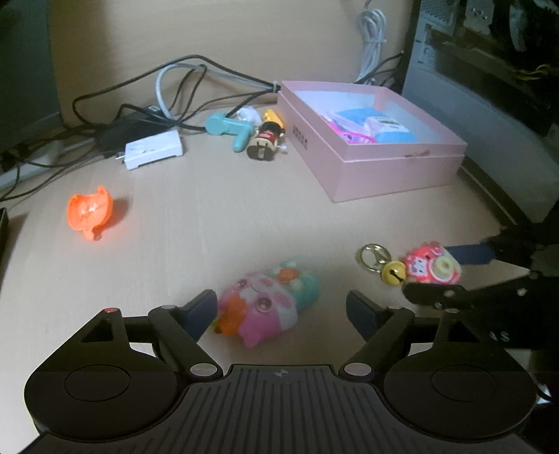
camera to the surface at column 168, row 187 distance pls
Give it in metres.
0.259 m.
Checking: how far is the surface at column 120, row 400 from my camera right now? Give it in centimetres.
4.3 cm.
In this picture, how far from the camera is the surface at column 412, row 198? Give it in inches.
10.8 in.
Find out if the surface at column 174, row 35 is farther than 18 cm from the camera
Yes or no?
Yes.
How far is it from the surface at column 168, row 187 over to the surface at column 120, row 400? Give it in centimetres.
24.6 cm.
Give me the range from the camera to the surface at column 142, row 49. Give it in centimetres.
28.1 cm.
